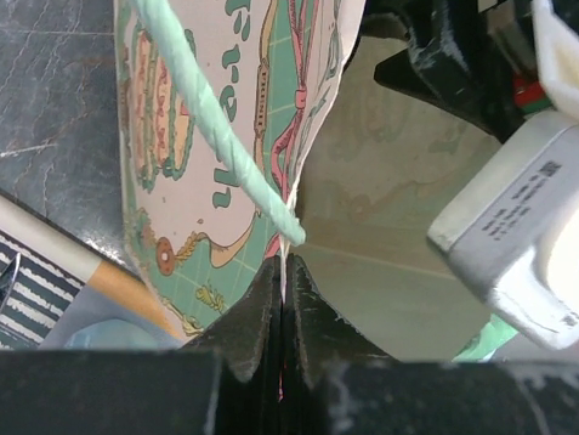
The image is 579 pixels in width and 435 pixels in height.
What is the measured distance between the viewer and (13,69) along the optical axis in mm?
320

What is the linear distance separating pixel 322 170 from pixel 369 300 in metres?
0.102

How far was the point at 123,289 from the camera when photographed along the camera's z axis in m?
0.348

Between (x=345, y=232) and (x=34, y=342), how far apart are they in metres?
0.236

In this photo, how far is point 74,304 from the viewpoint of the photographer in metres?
0.346

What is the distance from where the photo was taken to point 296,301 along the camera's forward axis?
10.4 centimetres

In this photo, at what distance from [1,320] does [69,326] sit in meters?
0.045

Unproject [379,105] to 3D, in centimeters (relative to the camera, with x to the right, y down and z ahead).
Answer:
(5.6, -7.0, 29.7)

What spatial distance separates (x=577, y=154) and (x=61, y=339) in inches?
13.92

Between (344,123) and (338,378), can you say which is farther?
(344,123)

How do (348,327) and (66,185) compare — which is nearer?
(348,327)

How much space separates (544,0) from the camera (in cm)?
11.3

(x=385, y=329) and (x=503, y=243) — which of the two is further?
(x=385, y=329)

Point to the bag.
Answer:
(222, 94)

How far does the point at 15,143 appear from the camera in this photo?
1.070 ft

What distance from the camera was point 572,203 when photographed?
0.094 metres

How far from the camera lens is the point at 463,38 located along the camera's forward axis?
130 millimetres

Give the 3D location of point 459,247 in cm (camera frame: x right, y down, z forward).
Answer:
(4.0, 0.7, 11.1)
